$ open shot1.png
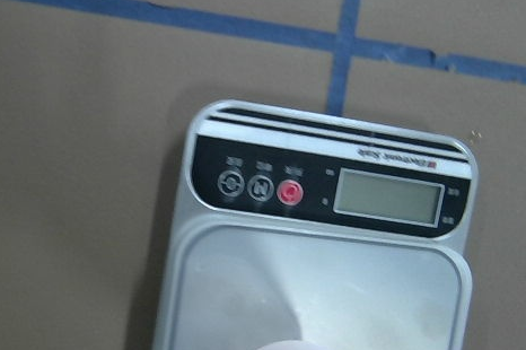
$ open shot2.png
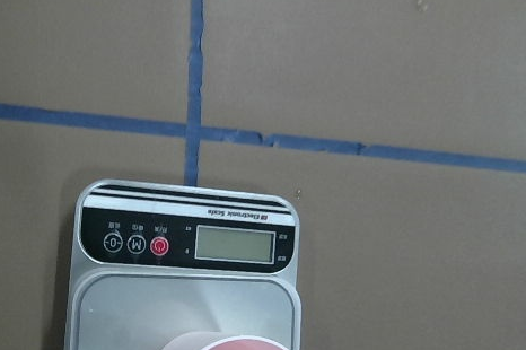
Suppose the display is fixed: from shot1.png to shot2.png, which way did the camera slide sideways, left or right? Right
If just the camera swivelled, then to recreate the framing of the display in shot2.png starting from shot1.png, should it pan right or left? Right
